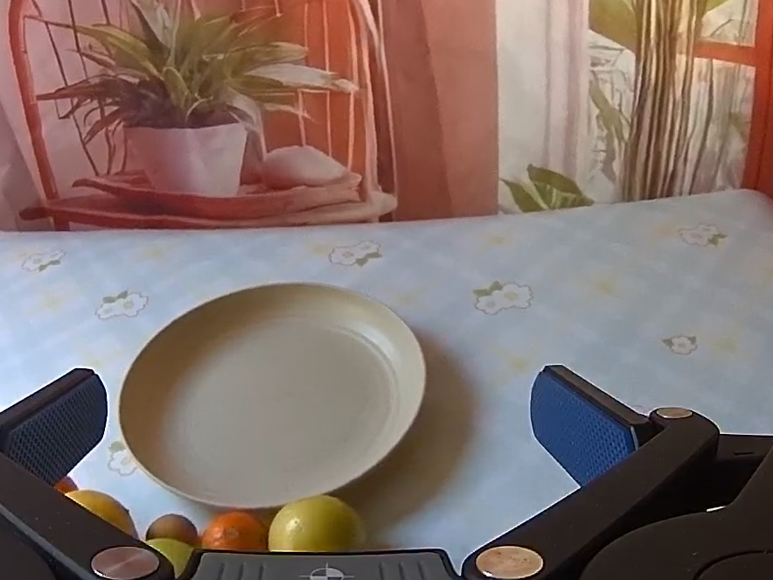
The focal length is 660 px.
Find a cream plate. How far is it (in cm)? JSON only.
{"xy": [272, 390], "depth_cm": 42.6}
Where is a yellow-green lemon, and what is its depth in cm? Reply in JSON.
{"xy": [316, 523], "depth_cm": 28.9}
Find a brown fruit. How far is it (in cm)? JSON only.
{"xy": [173, 526], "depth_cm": 31.8}
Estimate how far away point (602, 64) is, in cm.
59.3
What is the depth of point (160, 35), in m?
0.630
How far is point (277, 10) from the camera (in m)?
0.602
